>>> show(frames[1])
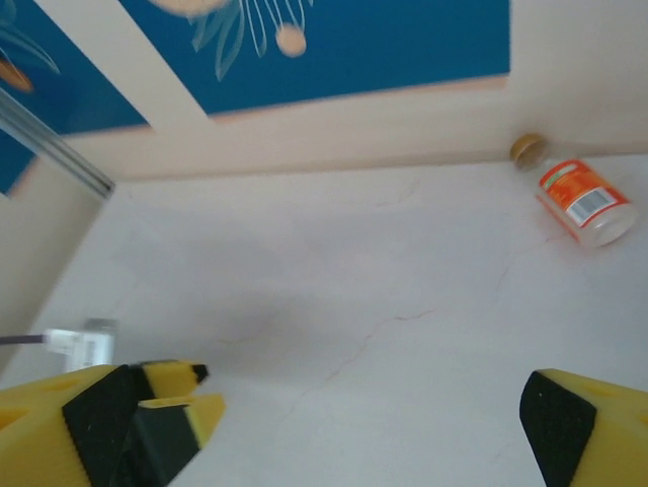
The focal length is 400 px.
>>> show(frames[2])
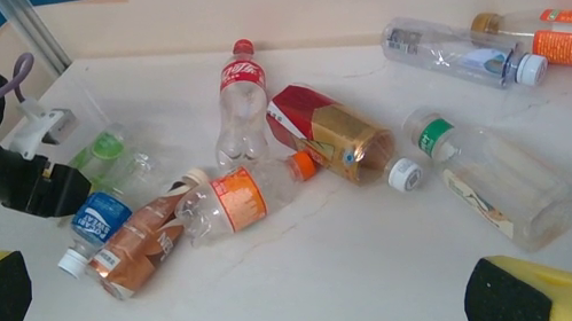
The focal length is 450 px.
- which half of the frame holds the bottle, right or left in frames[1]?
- Right.
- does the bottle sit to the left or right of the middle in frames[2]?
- Right.
